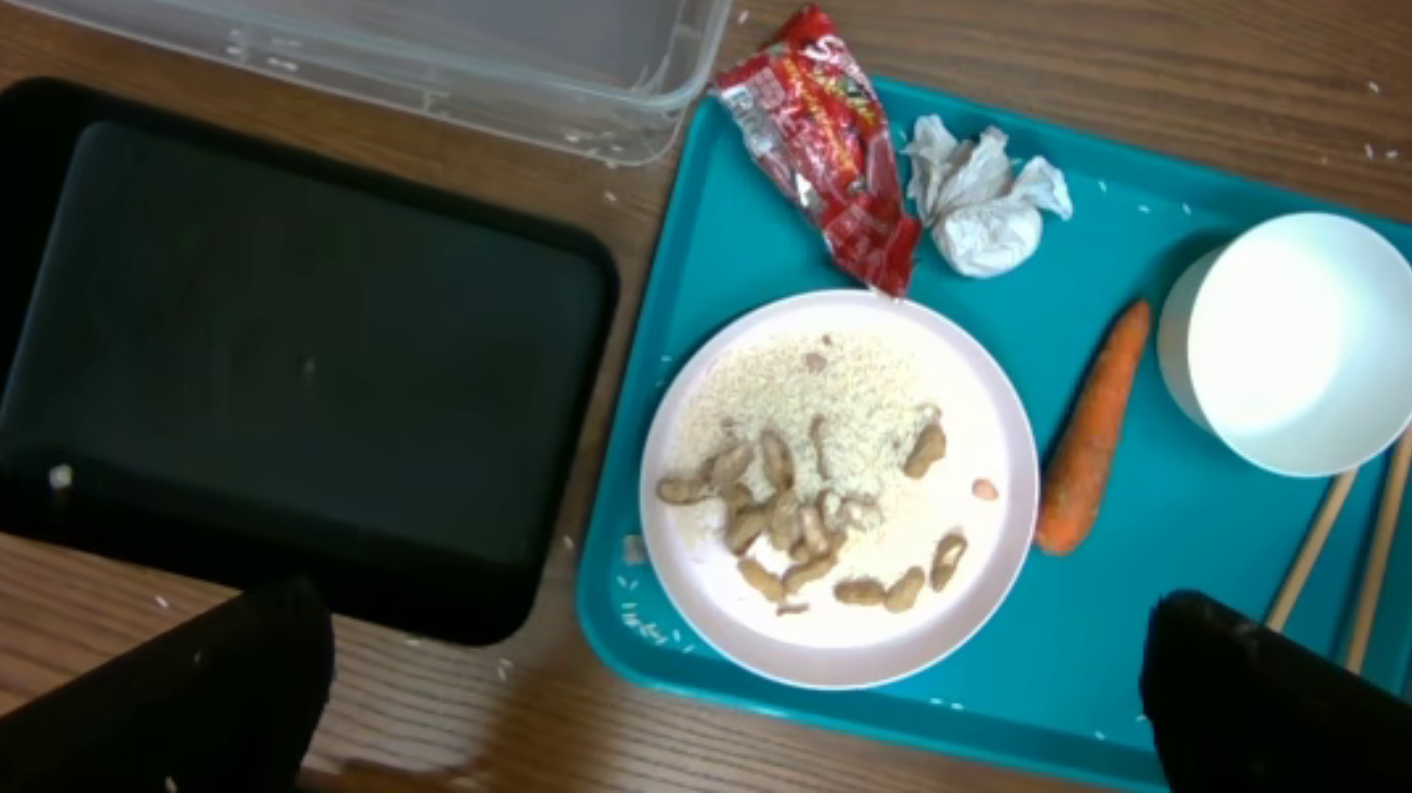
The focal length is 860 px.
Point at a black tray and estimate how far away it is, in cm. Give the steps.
Position in the image: (254, 362)
Opposite edges: (195, 572), (315, 157)
Apparent size = √((315 − 195)² + (572 − 157)²) = 432 px
Actual size ≈ 20.0 cm
Depth = focal length × actual size / apparent size = 860 × 20.0 / 432 = 39.8 cm
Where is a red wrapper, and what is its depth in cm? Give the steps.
Position in the image: (799, 96)
Opposite edges: (767, 49), (908, 278)
Apparent size = √((908 − 767)² + (278 − 49)²) = 269 px
Actual size ≈ 12.0 cm
Depth = focal length × actual size / apparent size = 860 × 12.0 / 269 = 38.4 cm
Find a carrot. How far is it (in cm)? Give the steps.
Position in the image: (1081, 464)
Opposite edges: (1055, 554), (1122, 313)
Apparent size = √((1122 − 1055)² + (554 − 313)²) = 250 px
Actual size ≈ 12.0 cm
Depth = focal length × actual size / apparent size = 860 × 12.0 / 250 = 41.3 cm
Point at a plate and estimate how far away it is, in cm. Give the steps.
Position in the image: (839, 646)
Opposite edges: (697, 631), (982, 346)
Apparent size = √((982 − 697)² + (631 − 346)²) = 403 px
Actual size ≈ 18.6 cm
Depth = focal length × actual size / apparent size = 860 × 18.6 / 403 = 39.7 cm
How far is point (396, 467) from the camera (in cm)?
39.9
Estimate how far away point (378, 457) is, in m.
0.398
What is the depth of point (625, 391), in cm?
39.5
